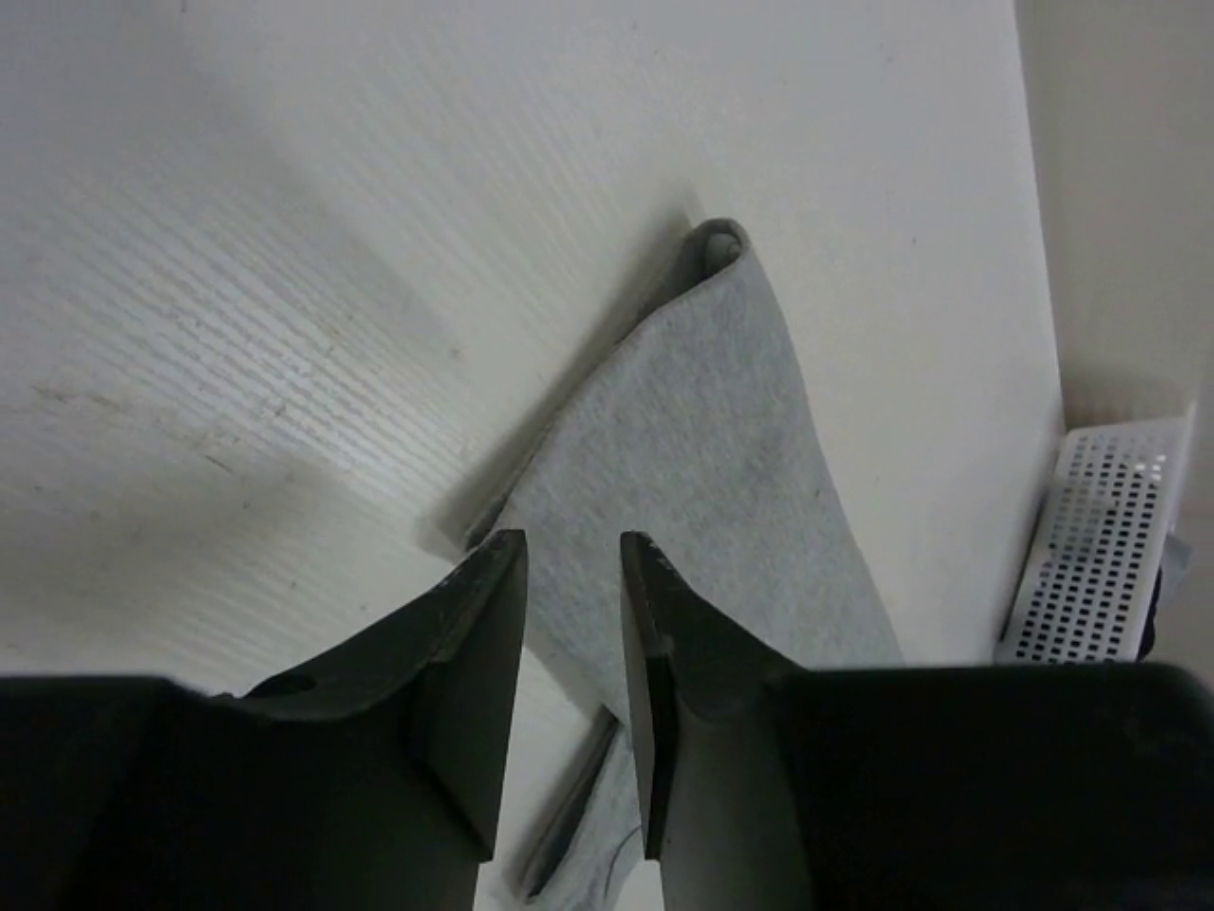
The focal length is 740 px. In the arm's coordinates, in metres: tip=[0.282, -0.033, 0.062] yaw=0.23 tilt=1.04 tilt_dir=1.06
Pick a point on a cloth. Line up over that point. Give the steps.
Cloth: at (685, 445)
Where the gripper would land: (415, 508)
Gap right in the image ≈ 0.104 m
Gap up in the image ≈ 0.003 m
Image right, in the arm's axes = (cos(yaw), sin(yaw)) = (cos(0.23), sin(0.23)) = (0.974, 0.228)
Image up, in the arm's axes = (-sin(yaw), cos(yaw)) = (-0.228, 0.974)
Move = gap right × image right + gap up × image up = 0.104 × (0.974, 0.228) + 0.003 × (-0.228, 0.974) = (0.101, 0.027) m
New position = tip + move = (0.282, -0.033) + (0.101, 0.027) = (0.383, -0.006) m
Distance to move = √(0.101² + 0.027²) = 0.105 m
Lined up already (within 0.02 m)? 0.105 ≥ 0.02, so no
